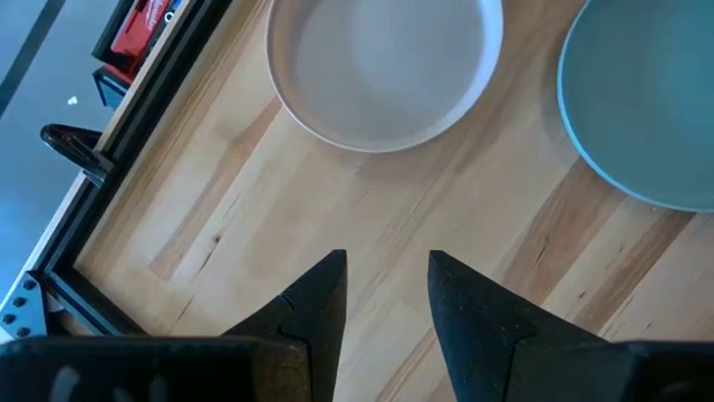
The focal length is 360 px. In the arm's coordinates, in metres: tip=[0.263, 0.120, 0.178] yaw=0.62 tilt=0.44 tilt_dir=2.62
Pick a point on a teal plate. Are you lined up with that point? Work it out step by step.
Teal plate: pixel (636, 68)
Where the gripper would land: (418, 238)
Error right in the image ≈ 0.162 m
Error up in the image ≈ 0.125 m
Image right, in the arm's axes = (cos(yaw), sin(yaw)) = (cos(0.62), sin(0.62)) = (0.814, 0.581)
Image up, in the arm's axes = (-sin(yaw), cos(yaw)) = (-0.581, 0.814)
Move = error right × image right + error up × image up = 0.162 × (0.814, 0.581) + 0.125 × (-0.581, 0.814) = (0.059, 0.196) m
Target = tip + move = (0.263, 0.120) + (0.059, 0.196) = (0.322, 0.316) m
Length of the move = √(0.059² + 0.196²) = 0.205 m
Lined up (within 0.02 m)? 0.205 ≥ 0.02, so no
